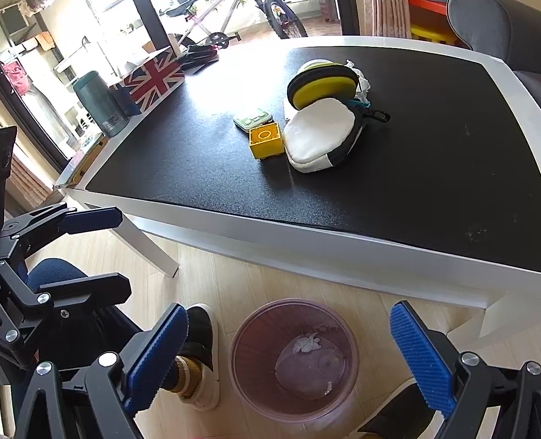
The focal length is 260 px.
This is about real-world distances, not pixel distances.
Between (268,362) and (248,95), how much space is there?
523mm

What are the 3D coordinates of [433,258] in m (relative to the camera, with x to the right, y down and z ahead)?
(0.121, 0.028, 0.165)

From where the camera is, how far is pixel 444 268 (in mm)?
167

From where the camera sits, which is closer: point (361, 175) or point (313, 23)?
point (361, 175)

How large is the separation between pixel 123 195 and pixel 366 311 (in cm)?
55.3

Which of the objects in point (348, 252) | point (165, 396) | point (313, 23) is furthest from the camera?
point (313, 23)

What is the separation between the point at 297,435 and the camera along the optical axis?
426 millimetres

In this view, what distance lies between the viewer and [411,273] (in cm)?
18.7

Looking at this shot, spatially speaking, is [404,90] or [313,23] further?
[313,23]

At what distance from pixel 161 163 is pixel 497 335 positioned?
556mm

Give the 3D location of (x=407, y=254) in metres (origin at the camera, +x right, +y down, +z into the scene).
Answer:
(0.102, 0.025, 0.173)

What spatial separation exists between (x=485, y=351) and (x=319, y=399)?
16.22 inches

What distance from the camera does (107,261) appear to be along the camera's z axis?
91.4 cm

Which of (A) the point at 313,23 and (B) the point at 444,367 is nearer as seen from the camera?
(B) the point at 444,367

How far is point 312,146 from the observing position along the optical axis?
0.224m

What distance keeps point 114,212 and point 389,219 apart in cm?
22.5

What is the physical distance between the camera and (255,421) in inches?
18.40

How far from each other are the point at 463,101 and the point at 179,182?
1.247 ft

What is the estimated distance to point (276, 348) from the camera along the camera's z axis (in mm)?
527

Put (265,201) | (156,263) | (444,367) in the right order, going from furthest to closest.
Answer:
(156,263) > (265,201) > (444,367)

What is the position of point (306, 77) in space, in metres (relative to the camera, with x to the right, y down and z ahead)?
(0.033, -0.141, 0.227)

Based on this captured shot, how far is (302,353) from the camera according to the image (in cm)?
52.7

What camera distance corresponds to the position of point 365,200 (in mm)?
202
